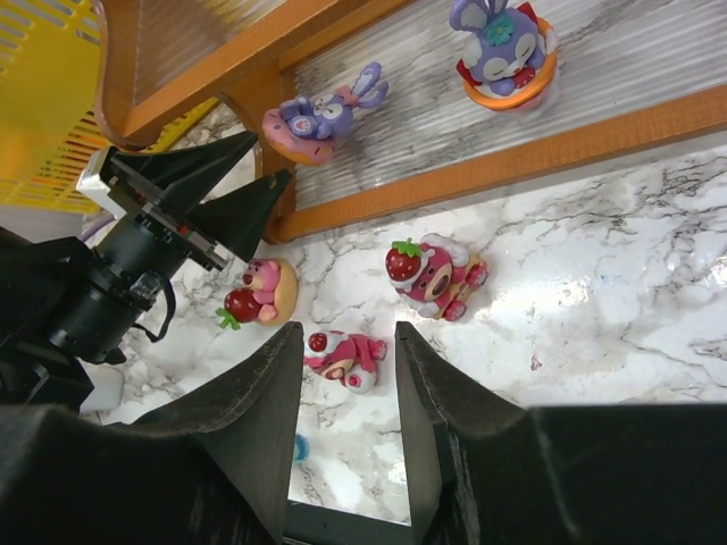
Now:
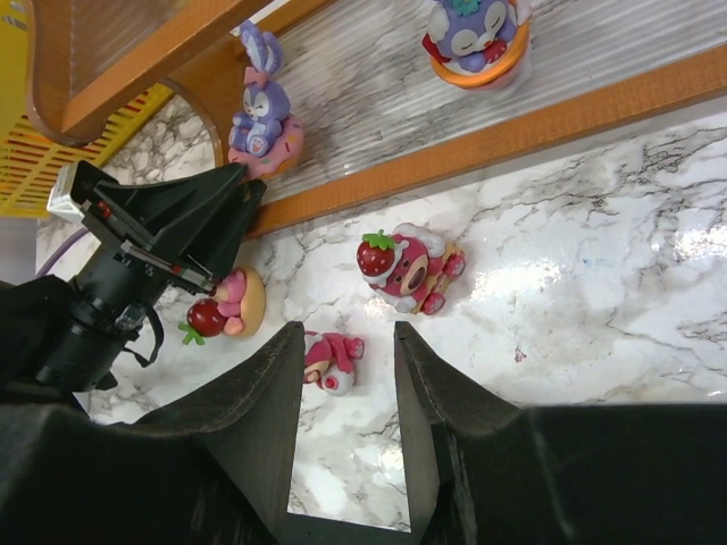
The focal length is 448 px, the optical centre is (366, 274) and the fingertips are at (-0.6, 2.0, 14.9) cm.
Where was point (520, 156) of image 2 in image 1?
[544, 174]
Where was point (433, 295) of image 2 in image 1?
[455, 303]
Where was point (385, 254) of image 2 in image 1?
[412, 261]
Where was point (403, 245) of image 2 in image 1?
[429, 254]
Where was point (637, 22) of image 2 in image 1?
[662, 53]
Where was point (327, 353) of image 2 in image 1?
[352, 352]
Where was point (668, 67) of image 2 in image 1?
[689, 97]
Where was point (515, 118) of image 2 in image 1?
[540, 139]
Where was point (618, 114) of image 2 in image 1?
[639, 139]
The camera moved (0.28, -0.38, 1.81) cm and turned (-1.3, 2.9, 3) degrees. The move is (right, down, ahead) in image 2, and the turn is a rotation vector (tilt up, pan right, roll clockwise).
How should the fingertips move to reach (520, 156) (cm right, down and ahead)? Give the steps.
In image 1: (544, 174)
Lens distortion: small
With the camera's turn undone = (544, 174) rotated by (1.3, -2.9, -3) degrees = (514, 157)
Parallax in x = 514 − 520 = -6 px, too small to triangulate
Depth by eye ≈ 25.7 cm
Right of the camera = (x − centre x) × depth ÷ focal length = (520 − 366) × 25.7 ÷ 448 = 8.8 cm
Down from the camera = (y − centre y) × depth ÷ focal length = (156 − 274) × 25.7 ÷ 448 = -6.8 cm
From the fingertips = (right, down, depth) − fingertips = (8.8, -6.8, 25.7) − (-0.6, 2.0, 14.9) = (9.4, -8.8, 10.8) cm
Between the fingers? no
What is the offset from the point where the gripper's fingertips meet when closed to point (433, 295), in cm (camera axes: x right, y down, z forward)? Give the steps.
In image 1: (455, 303)
Lens distortion: small
With the camera's turn undone = (455, 303) rotated by (1.3, -2.9, -3) degrees = (433, 289)
Parallax in y = 289 − 295 = -6 px, too small to triangulate
Depth by eye ≈ 28.0 cm
Right of the camera = (x − centre x) × depth ÷ focal length = (433 − 366) × 28.0 ÷ 448 = 4.2 cm
Down from the camera = (y − centre y) × depth ÷ focal length = (295 − 274) × 28.0 ÷ 448 = 1.3 cm
From the fingertips = (right, down, depth) − fingertips = (4.2, 1.3, 28.0) − (-0.6, 2.0, 14.9) = (4.8, -0.7, 13.1) cm
Between the fingers? no
